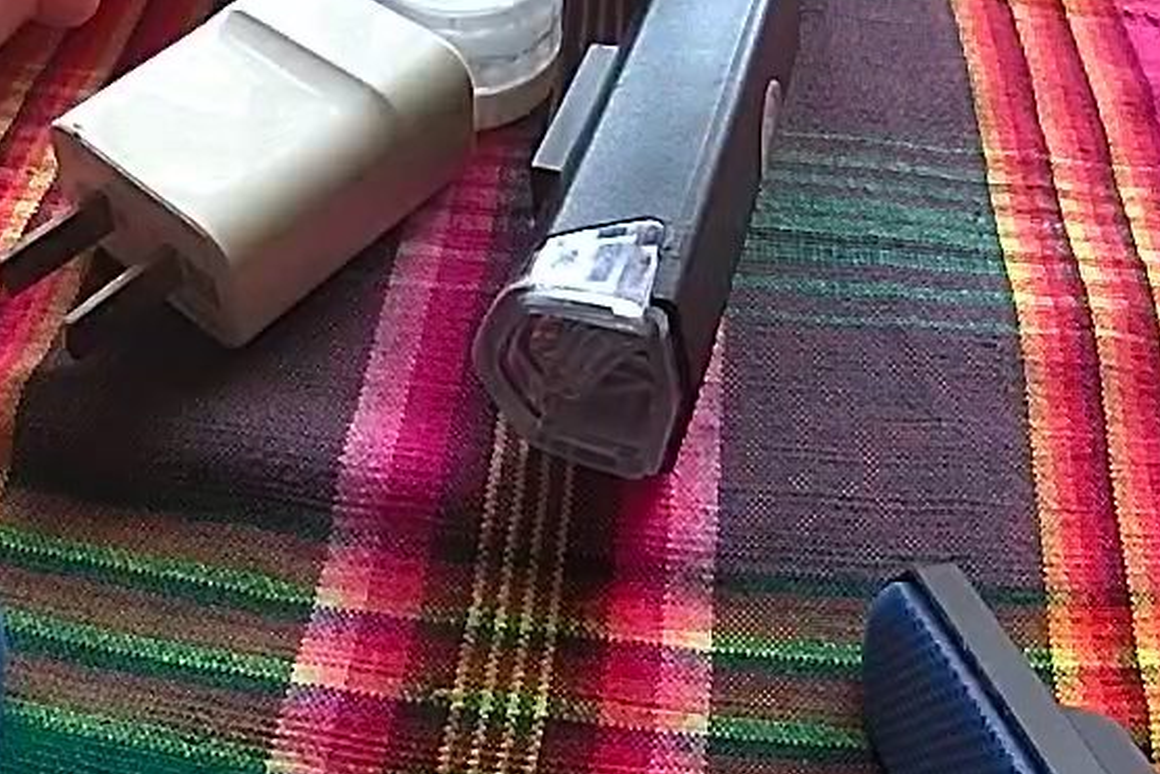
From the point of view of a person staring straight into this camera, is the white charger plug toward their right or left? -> Right
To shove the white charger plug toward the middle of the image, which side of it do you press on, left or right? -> Left
